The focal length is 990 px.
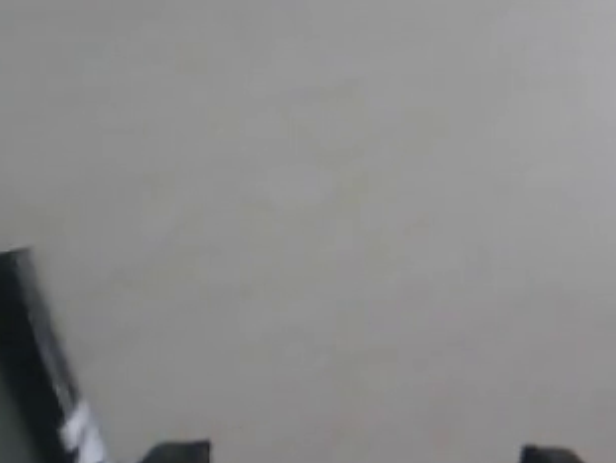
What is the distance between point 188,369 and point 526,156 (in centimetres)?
11.8

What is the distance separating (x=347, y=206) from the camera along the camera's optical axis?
0.274m

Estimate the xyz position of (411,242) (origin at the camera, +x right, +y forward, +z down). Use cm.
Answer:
(3.0, 28.1, 0.3)

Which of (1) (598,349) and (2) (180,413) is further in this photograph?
(1) (598,349)

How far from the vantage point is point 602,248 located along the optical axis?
0.993 feet

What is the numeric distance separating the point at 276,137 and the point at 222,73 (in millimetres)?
22

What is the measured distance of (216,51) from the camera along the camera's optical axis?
10.31 inches

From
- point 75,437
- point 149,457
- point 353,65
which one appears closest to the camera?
point 149,457

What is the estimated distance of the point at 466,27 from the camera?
287 mm

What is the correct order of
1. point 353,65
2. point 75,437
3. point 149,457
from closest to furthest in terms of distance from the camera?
point 149,457
point 75,437
point 353,65

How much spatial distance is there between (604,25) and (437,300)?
4.01 inches

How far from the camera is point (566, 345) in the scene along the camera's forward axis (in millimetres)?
298

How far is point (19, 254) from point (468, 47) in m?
0.137

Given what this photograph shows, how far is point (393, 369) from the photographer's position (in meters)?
0.278

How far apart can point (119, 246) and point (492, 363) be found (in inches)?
4.47

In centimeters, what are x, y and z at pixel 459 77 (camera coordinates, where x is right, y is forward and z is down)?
(4.4, 28.6, -4.5)

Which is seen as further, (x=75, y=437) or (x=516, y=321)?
(x=516, y=321)

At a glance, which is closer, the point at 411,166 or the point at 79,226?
the point at 79,226

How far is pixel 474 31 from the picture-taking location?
28.8 centimetres

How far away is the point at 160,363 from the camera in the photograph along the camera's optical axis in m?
0.255

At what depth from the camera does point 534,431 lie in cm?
29.4

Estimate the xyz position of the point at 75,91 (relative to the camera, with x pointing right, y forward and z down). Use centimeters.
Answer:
(-5.7, 24.9, -3.4)

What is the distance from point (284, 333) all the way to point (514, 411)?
0.077 metres
